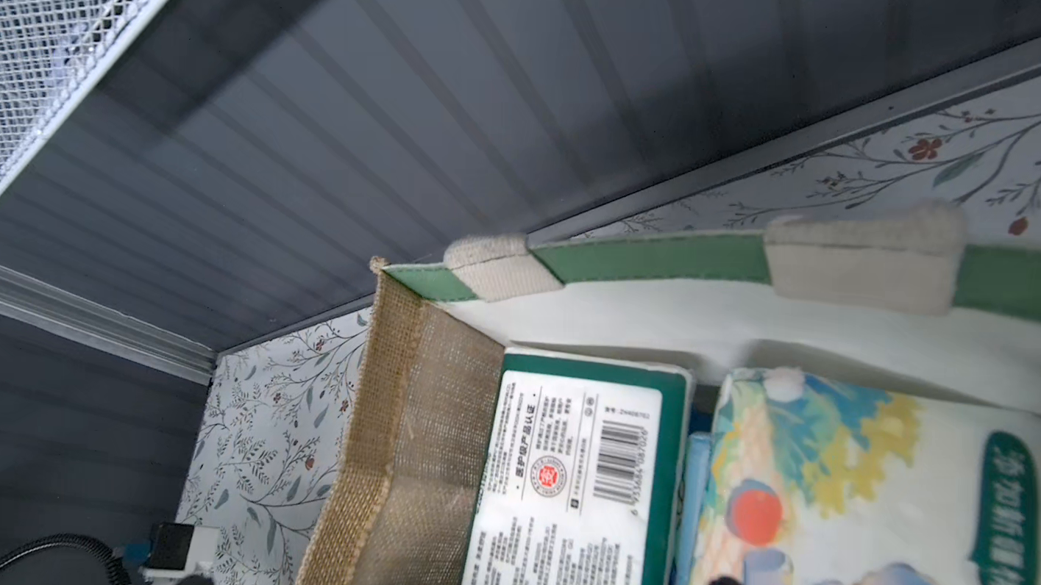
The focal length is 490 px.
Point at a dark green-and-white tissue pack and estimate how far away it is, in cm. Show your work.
Position in the image: (574, 540)
Opposite edges: (471, 527), (670, 559)
Size in the image = √((670 - 471)² + (559 - 527)²) = 202 px
Physical size ≈ 8.7 cm
Distance = focal length × physical size / size in the image = 490 × 8.7 / 202 = 21.1 cm
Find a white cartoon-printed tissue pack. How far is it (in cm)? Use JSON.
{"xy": [886, 502], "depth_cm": 14.7}
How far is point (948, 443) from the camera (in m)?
0.147
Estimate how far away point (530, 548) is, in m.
0.220
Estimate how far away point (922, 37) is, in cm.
30.9
